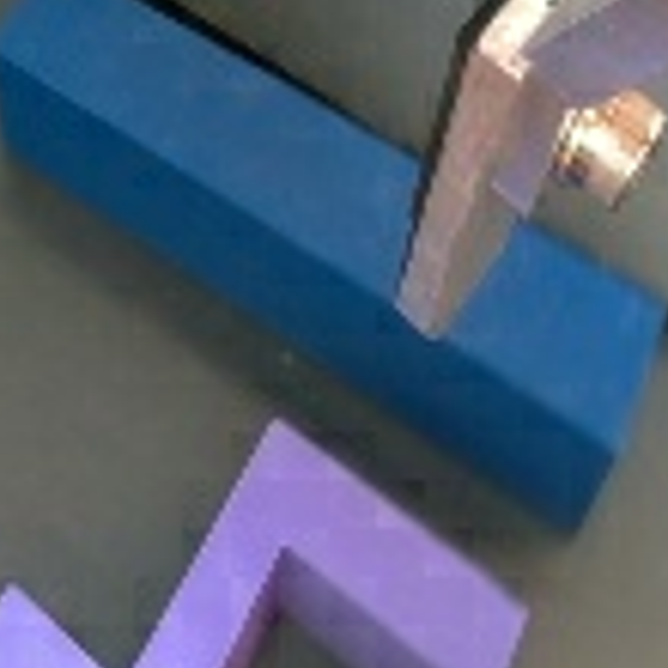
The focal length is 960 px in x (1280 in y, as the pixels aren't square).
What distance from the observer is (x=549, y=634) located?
25.8 centimetres

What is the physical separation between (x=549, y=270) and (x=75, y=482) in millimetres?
134

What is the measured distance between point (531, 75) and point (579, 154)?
14 millimetres

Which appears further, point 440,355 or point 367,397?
point 367,397

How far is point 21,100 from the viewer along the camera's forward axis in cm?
28.5

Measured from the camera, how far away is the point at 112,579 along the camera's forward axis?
0.25 meters

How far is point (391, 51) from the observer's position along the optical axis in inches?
12.24

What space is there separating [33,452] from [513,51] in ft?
0.62

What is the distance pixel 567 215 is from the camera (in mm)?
300

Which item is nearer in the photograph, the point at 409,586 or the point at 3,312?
the point at 409,586

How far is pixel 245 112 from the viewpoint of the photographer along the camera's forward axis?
27.5 cm

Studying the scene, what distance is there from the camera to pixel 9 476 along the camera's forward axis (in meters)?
0.26

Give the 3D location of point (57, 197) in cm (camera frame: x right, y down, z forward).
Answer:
(-9.0, -3.3, 30.2)

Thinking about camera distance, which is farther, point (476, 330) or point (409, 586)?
point (476, 330)

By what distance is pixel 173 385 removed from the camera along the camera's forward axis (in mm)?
277

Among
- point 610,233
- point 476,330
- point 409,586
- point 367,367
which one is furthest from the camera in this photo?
point 610,233

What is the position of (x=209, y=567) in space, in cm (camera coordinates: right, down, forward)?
(-2.9, 4.1, 22.3)

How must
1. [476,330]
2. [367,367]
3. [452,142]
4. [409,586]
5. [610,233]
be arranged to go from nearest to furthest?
[452,142] → [409,586] → [476,330] → [367,367] → [610,233]

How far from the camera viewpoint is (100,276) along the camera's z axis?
290 mm

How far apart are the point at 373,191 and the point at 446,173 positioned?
5.39 inches

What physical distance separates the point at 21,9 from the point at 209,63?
6.3 cm

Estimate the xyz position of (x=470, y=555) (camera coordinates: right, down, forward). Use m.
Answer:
(0.035, 0.044, 0.265)

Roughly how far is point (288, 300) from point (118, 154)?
6.0 cm
